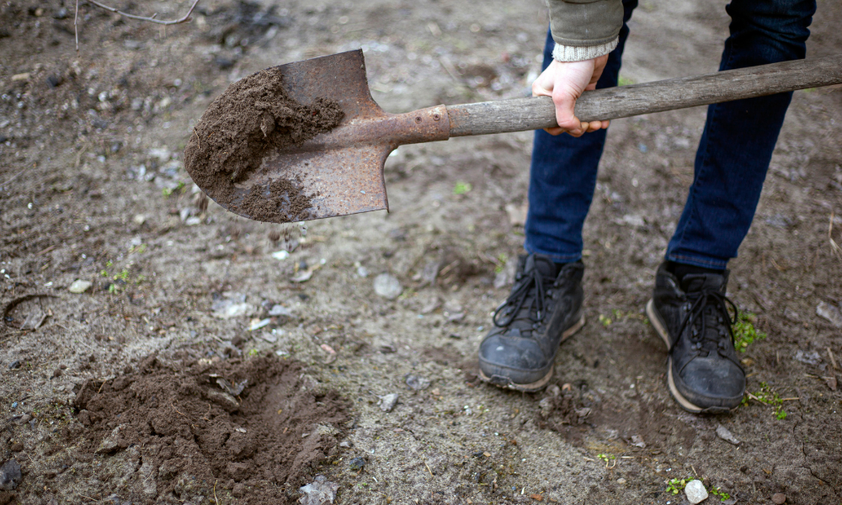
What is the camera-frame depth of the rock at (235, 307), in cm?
146.5
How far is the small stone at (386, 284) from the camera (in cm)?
157.9
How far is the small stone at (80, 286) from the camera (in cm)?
141.7
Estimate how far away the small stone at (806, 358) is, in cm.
144.2
